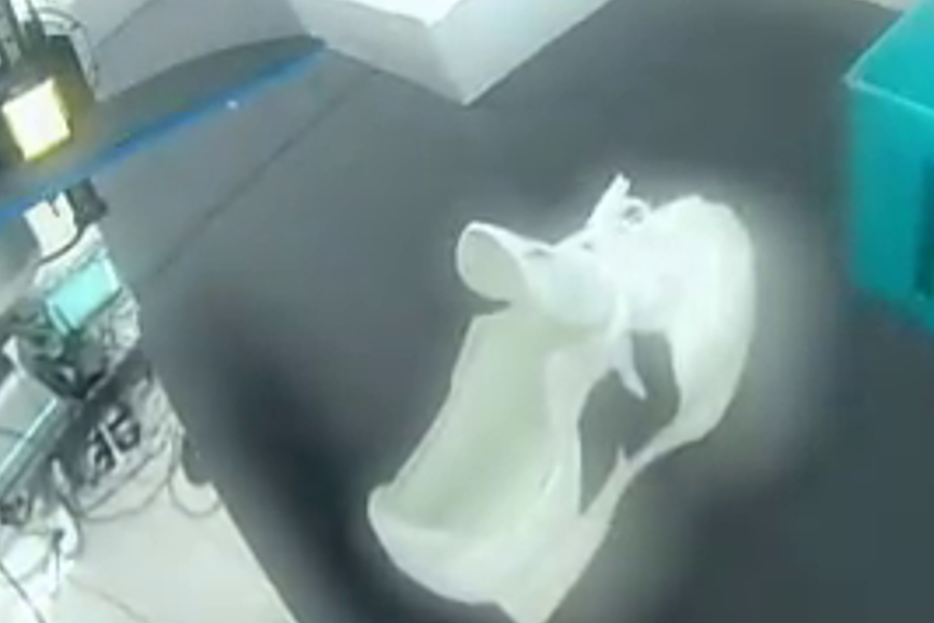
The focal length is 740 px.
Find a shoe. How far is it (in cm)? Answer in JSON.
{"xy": [610, 351], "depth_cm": 36.7}
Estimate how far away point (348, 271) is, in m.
0.596
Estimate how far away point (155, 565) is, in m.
1.539
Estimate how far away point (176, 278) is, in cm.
69.1
